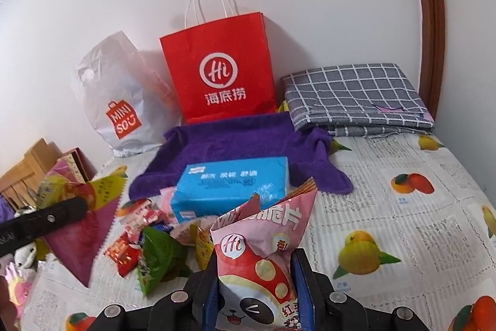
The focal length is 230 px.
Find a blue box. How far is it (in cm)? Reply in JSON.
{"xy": [210, 187], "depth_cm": 28.7}
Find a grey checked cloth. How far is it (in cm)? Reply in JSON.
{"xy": [350, 99], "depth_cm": 45.0}
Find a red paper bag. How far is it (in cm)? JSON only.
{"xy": [218, 63], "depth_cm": 42.3}
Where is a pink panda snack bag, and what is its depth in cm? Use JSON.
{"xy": [255, 242], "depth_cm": 10.2}
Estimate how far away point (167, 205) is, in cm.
33.8
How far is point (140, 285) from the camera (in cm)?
25.0
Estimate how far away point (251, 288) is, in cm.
9.0
